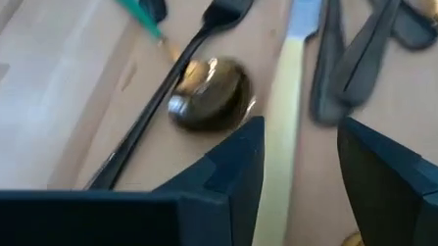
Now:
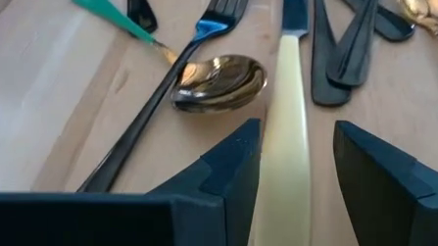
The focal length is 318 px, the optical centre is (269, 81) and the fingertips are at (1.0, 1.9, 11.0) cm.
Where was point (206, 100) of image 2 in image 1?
[196, 115]
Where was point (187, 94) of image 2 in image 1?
[180, 103]
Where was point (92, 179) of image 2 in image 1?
[95, 180]
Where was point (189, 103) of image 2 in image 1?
[181, 116]
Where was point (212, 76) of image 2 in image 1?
[205, 85]
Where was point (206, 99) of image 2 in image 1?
[196, 114]
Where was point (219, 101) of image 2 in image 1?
[209, 118]
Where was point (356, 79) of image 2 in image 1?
[359, 96]
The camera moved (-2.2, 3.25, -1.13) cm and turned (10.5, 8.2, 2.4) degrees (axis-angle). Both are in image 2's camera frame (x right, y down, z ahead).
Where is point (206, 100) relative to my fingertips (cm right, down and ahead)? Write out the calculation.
Match in image 1: (196, 115)
Lens distortion: small
Corrected for the turn = (196, 115) rotated by (-10.5, -8.2, -2.4) degrees = (145, 183)
Shift in y = 183 − 100 = 83 px
Pixels from centre = 183 − 81 = 102 px
Depth = (focal length × move down − pixels from centre × move ahead) / shift = (318 × 3.25 − 102 × (-1.13)) / 83 = (1033.5 − (-115.26)) / 83 = 1148.76 / 83 = 13.8 cm
Right of the camera = (x − centre x) × depth / focal length = (206 − 269) × 13.8 / 318 = -2.7 cm
Down from the camera = (y − centre y) × depth / focal length = (100 − 81) × 13.8 / 318 = 0.8 cm
From the fingertips = (right, down, depth) − fingertips = (-2.7, 0.8, 13.8) − (1.0, 1.9, 11.0) = (-3.7, -1.1, 2.8) cm
If I closed now, would that point be between the fingertips? no
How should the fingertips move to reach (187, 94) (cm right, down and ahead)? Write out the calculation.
Match in image 1: (180, 103)
Lens distortion: small
Corrected for the turn = (180, 103) rotated by (-10.5, -8.2, -2.4) degrees = (127, 171)
Shift in y = 171 − 94 = 77 px
Pixels from centre = 171 − 81 = 90 px
Depth = (focal length × move down − pixels from centre × move ahead) / shift = (318 × 3.25 − 90 × (-1.13)) / 77 = (1033.5 − (-101.7)) / 77 = 1135.2 / 77 = 14.7 cm
Right of the camera = (x − centre x) × depth / focal length = (187 − 269) × 14.7 / 318 = -3.8 cm
Down from the camera = (y − centre y) × depth / focal length = (94 − 81) × 14.7 / 318 = 0.6 cm
From the fingertips = (right, down, depth) − fingertips = (-3.8, 0.6, 14.7) − (1.0, 1.9, 11.0) = (-4.8, -1.3, 3.7) cm
If I closed now, would that point be between the fingertips? no
